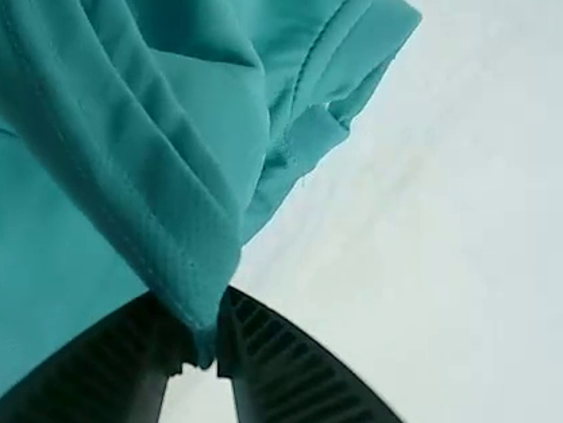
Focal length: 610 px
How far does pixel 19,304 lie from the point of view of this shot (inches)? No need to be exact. 9 inches
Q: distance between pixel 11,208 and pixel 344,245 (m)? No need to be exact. 0.14 metres
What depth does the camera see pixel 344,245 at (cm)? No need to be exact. 27 centimetres
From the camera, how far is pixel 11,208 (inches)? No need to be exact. 8 inches
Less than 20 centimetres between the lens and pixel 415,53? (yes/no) no
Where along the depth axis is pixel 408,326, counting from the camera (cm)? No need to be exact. 28 centimetres
